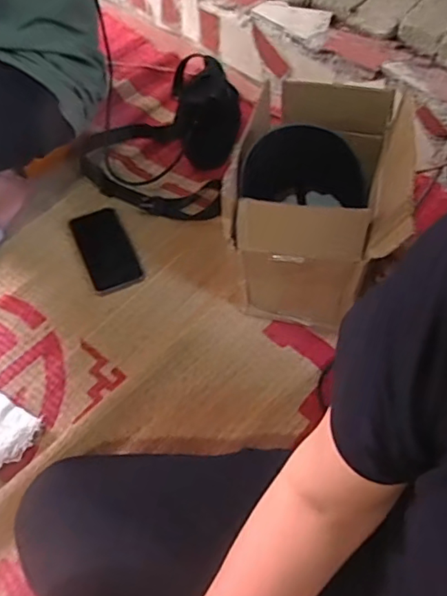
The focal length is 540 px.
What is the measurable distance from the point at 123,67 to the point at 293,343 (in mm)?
665

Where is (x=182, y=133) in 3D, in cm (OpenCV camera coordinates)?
(-7.0, -28.0, 90.9)

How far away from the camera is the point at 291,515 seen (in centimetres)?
41.6

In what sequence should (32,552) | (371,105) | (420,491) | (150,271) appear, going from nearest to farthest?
(420,491)
(32,552)
(371,105)
(150,271)

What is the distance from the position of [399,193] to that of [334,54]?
40.9 centimetres

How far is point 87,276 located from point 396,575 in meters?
0.560

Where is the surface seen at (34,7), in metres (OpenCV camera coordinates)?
(-0.236, -0.362, 0.654)

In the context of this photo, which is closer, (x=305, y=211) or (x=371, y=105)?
(x=305, y=211)

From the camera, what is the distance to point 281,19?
93.9 centimetres

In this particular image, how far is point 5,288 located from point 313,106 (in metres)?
0.504

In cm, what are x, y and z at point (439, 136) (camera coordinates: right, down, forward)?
(33.0, -24.7, 82.2)

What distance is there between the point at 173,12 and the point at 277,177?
596 mm

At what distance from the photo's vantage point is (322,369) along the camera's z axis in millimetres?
710

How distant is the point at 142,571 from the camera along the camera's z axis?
48.1 cm

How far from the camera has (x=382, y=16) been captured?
2.926ft

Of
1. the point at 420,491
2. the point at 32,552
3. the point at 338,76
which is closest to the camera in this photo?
the point at 420,491

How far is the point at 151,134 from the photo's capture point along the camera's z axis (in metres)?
0.908

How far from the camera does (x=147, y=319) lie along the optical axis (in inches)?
29.70

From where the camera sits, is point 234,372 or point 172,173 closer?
point 234,372

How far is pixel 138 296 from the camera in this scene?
77.3 cm

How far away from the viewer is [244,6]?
0.979 m

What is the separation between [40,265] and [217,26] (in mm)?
595

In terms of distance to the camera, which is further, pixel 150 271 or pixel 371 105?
pixel 150 271
